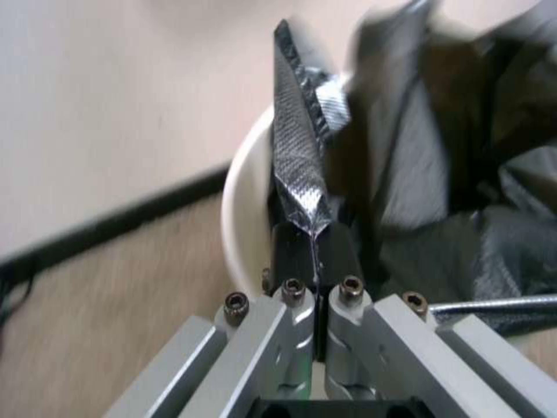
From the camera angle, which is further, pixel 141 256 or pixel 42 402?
pixel 141 256

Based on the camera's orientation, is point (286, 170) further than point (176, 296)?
No

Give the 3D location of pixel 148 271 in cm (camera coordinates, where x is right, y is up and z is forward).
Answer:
(-24.7, -8.9, 53.9)

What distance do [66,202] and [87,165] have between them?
0.08m

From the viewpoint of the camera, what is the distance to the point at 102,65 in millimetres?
420

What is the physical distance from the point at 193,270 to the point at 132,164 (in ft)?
0.60

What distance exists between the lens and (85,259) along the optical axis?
1.867 feet

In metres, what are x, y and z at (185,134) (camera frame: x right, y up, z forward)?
(-0.172, 0.104, 0.525)

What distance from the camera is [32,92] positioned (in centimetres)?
40.9

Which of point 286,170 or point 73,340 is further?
point 73,340

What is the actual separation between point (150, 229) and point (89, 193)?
0.12 metres

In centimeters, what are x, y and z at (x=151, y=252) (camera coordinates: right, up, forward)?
(-25.2, -6.4, 55.9)

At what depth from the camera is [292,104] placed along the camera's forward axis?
0.493 ft

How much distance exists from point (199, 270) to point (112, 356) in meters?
0.17

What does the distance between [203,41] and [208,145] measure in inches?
5.91

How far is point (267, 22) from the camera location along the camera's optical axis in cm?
46.8

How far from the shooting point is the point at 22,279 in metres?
0.56

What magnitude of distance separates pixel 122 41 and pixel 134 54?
2.0 cm

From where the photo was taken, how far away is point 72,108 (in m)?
0.44

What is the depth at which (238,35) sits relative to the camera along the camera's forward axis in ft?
1.52

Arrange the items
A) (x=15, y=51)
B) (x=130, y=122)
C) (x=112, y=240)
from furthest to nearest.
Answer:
(x=112, y=240)
(x=130, y=122)
(x=15, y=51)

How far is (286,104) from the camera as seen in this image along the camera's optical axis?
15.0 cm

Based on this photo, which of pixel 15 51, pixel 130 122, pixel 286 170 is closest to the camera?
pixel 286 170
